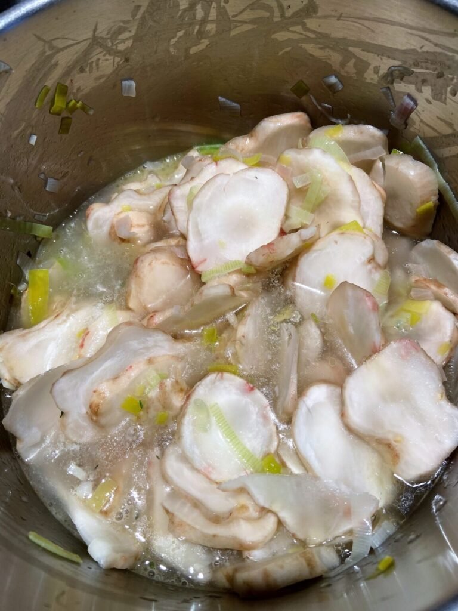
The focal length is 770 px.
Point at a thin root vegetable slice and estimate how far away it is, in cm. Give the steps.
Position in the image: (234, 216)
Opposite edges: (191, 258), (278, 176)
Size in pixels = sqrt((278 - 191)^2 + (258 - 176)^2) = 120 px
Actual size: about 4.7 cm
Distance = focal length * actual size / size in pixels = 770 * 4.7 / 120 = 30.2 cm
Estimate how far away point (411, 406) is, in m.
0.26
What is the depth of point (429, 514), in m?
0.26
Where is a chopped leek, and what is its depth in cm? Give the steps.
Position in the image: (235, 440)
Opposite edges: (209, 406), (258, 472)
Size in pixels = sqrt((258 - 209)^2 + (472 - 406)^2) = 82 px
Actual size: about 2.8 cm
Distance = focal length * actual size / size in pixels = 770 * 2.8 / 82 = 26.3 cm
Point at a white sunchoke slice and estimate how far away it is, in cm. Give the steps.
Position in the image: (306, 503)
Opposite edges: (221, 484), (369, 520)
Size in pixels = sqrt((369 - 221)^2 + (520 - 484)^2) = 152 px
Actual size: about 5.0 cm
Distance = focal length * actual size / size in pixels = 770 * 5.0 / 152 = 25.3 cm
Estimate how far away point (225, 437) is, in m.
0.26
